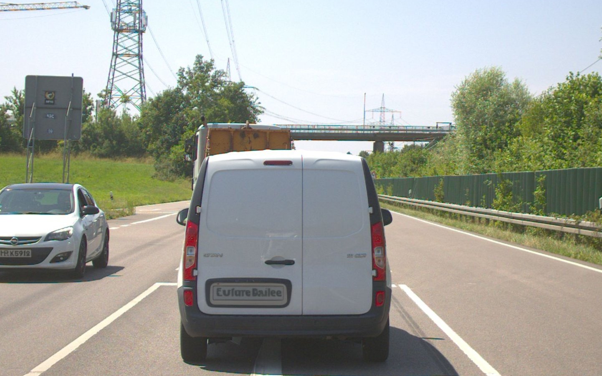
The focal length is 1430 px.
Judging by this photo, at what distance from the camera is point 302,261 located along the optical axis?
11.3m

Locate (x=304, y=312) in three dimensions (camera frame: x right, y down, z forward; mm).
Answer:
(29, 982, 11342)

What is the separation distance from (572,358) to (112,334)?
4.56 meters

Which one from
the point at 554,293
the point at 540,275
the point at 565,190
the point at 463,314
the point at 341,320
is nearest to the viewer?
the point at 341,320

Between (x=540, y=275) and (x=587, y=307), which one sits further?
(x=540, y=275)

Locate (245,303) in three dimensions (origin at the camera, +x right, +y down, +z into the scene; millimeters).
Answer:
(-438, 908, 11329)

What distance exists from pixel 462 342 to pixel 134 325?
3.61 meters

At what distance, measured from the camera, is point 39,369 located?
11518mm

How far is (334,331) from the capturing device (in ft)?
37.0

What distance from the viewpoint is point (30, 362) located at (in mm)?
11869

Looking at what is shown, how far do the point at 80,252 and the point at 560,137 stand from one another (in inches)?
1204

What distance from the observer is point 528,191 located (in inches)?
1721

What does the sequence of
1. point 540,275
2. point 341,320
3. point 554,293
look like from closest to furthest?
point 341,320 → point 554,293 → point 540,275

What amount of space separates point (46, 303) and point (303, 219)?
23.2 feet

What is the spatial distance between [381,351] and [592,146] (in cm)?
3475

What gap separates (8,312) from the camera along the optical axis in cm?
1632

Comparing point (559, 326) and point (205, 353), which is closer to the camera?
point (205, 353)

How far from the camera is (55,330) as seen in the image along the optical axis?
1453 cm

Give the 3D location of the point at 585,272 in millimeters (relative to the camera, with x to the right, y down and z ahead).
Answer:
(4920, 1444, 24684)

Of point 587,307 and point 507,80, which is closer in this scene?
point 587,307

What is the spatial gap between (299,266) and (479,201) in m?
45.6

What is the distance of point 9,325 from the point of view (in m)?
15.1

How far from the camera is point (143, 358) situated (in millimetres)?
12414
